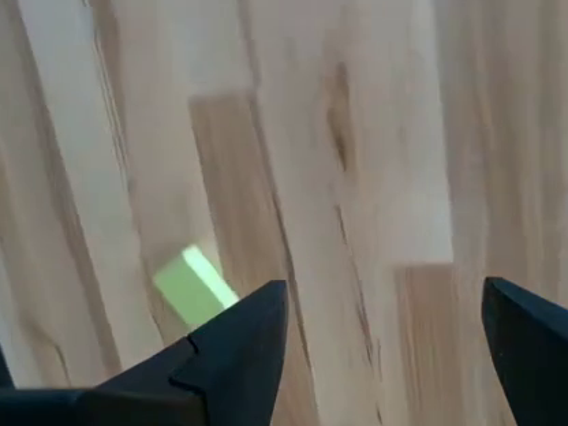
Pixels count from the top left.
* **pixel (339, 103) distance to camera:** 0.221 m.
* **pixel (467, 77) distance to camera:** 0.199 m.
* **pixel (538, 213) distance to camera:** 0.201 m.
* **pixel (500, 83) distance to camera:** 0.195 m.
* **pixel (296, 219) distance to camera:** 0.242 m.
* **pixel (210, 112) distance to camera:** 0.244 m.
